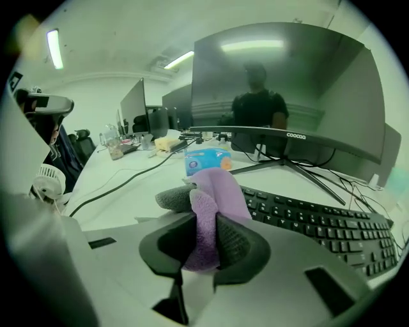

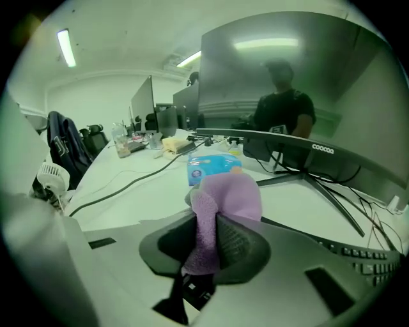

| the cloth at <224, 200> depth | 10.6 cm |
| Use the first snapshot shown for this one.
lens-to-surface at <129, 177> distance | 27.5 cm |
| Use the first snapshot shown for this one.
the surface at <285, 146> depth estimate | 25.8 cm |
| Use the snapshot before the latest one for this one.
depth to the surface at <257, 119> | 21.4 cm |
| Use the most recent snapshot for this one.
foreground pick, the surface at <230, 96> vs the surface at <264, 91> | the surface at <264, 91> |
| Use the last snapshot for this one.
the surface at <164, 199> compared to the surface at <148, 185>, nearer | the surface at <164, 199> |
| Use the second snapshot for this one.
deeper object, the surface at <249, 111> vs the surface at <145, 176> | the surface at <145, 176> |
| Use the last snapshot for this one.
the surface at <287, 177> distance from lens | 20.2 cm |
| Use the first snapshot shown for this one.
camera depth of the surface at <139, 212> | 15.5 cm |
